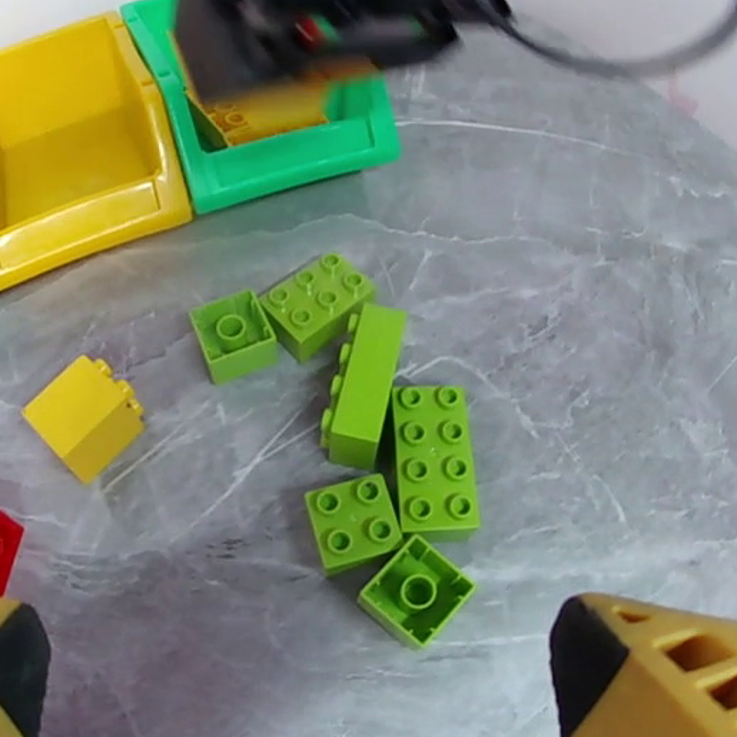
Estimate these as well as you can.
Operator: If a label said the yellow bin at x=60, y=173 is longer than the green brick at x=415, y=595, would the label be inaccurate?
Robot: no
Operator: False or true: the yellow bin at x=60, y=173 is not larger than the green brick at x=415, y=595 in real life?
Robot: false
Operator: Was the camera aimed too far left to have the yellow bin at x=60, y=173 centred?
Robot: no
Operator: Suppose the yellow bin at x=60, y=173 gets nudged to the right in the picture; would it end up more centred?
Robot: yes
